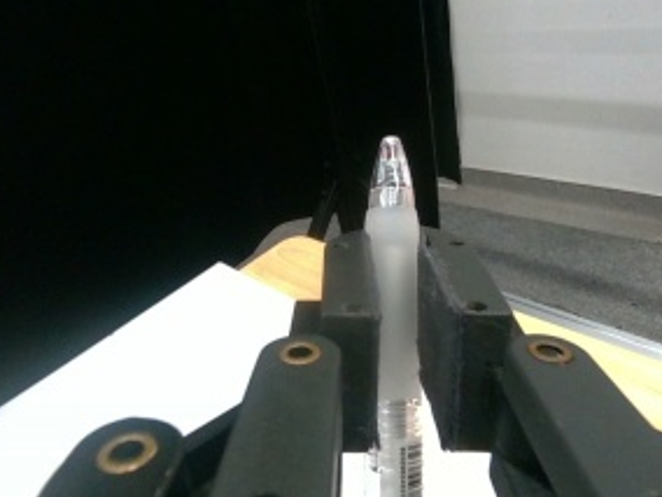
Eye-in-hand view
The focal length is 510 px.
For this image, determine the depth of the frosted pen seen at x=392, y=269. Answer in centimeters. 9.6cm
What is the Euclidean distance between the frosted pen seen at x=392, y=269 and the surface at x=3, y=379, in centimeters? 92.3cm
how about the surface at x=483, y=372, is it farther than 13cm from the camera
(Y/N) N
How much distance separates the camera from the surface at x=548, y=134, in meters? 1.532m
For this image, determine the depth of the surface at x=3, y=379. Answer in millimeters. 822mm
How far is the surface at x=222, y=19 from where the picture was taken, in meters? 0.999m
